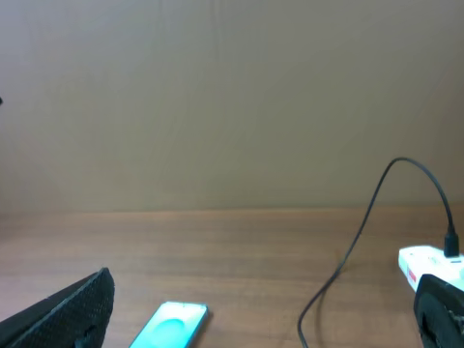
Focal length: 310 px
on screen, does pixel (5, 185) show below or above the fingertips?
Pixel (5, 185) appears above the fingertips in the 2D image.

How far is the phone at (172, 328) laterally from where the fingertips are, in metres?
Just about 0.109 metres left.

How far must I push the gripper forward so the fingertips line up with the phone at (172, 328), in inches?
7.3 inches or so.

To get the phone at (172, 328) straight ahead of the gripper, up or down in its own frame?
Move down.

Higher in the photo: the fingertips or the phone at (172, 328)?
The fingertips are higher in the photo.

